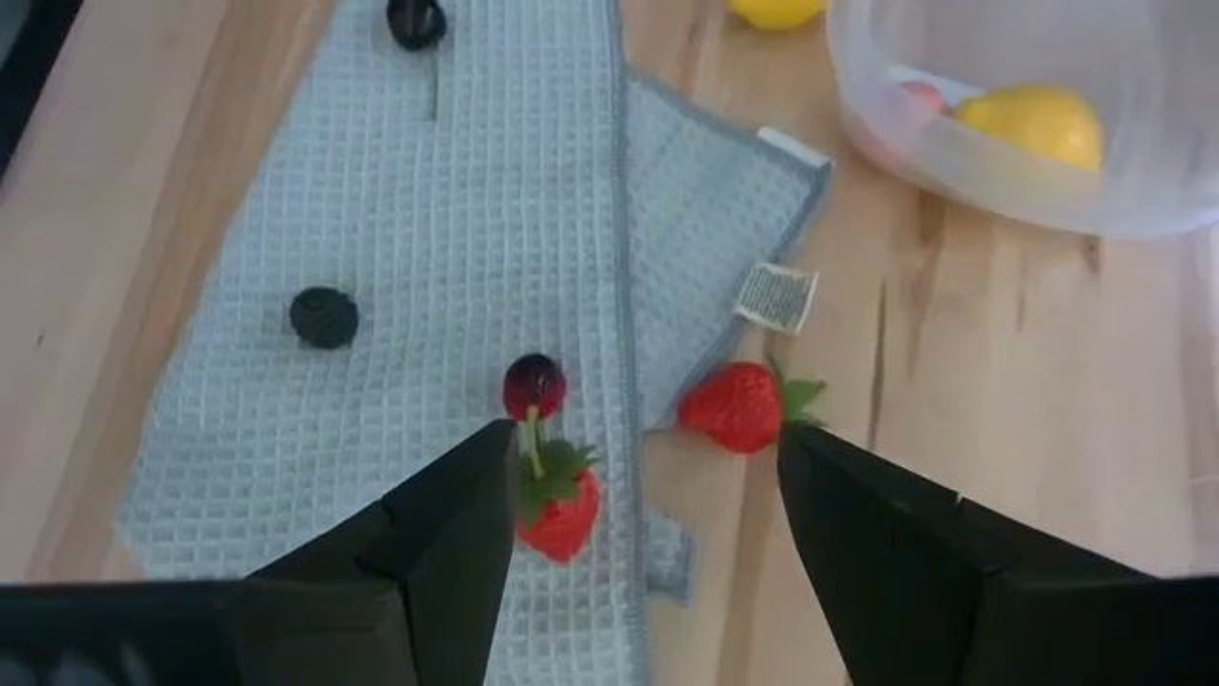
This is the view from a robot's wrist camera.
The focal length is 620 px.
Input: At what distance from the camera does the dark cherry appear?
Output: 207 millimeters.
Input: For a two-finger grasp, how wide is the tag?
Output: 27 millimeters.
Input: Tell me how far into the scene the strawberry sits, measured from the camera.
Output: 188 millimeters.
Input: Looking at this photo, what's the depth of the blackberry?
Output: 217 millimeters.
